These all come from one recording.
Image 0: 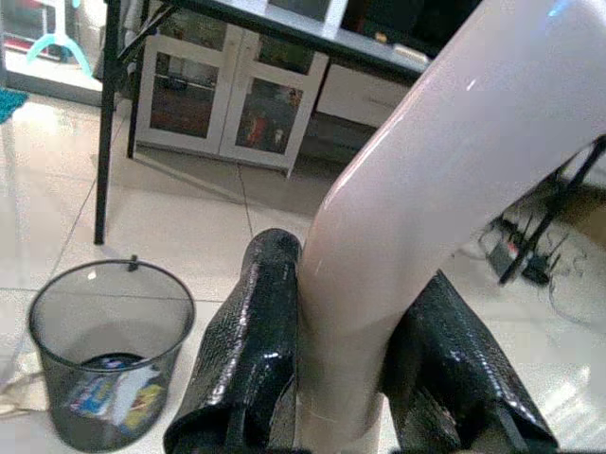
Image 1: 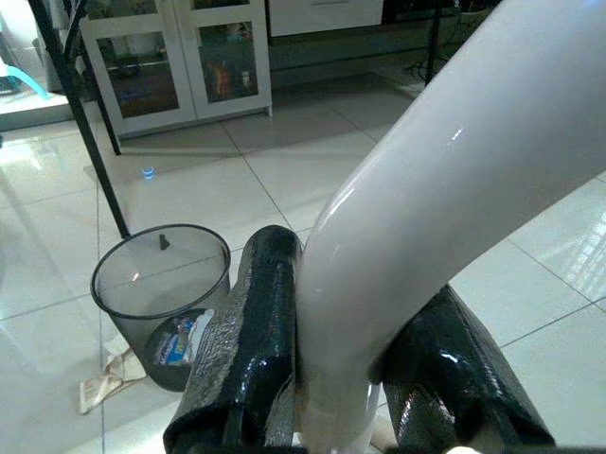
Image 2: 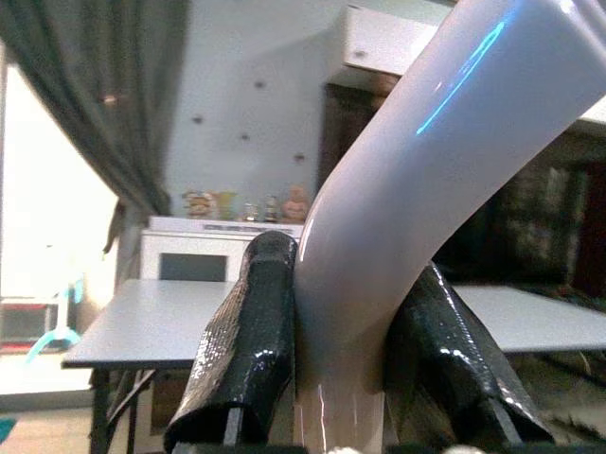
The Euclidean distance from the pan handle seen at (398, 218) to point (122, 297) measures 101.1 centimetres.
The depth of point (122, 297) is 94.4 centimetres.
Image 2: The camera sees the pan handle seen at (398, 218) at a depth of 6.0 centimetres.
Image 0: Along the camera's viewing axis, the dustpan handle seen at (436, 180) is 5.7 centimetres out.
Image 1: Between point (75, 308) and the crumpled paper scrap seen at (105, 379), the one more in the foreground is the crumpled paper scrap seen at (105, 379).
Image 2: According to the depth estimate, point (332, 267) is 6.4 centimetres from the camera.
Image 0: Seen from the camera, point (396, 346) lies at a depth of 6.6 centimetres.
